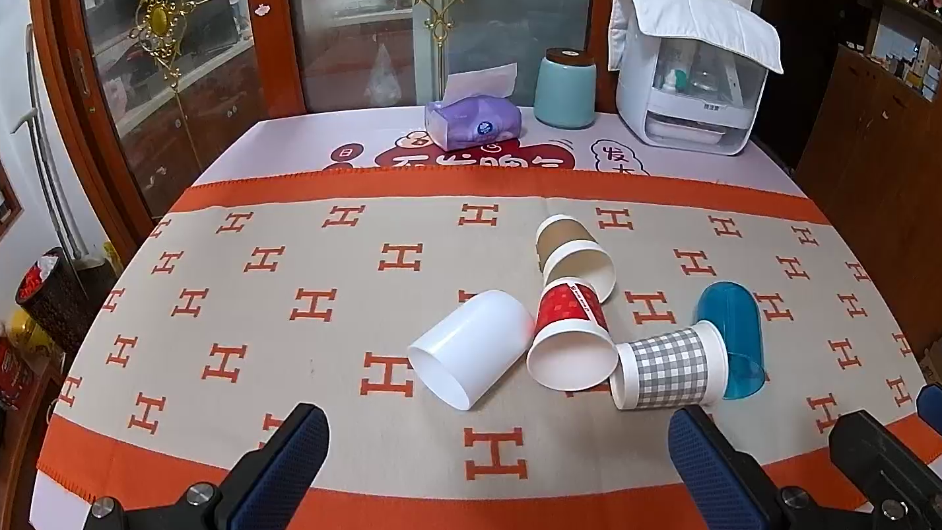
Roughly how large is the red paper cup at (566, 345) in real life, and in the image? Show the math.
Real span ≈ 9.2 cm
Opposite edges: (546, 286), (582, 389)
Apparent span = √((582 - 546)² + (389 - 286)²) = 109 px
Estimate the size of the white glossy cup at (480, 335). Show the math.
Real span ≈ 10.2 cm
Opposite edges: (428, 388), (516, 300)
Apparent span = √((516 - 428)² + (388 - 300)²) = 124 px
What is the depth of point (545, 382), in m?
0.327
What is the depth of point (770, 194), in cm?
58.3
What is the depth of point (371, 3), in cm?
61.5
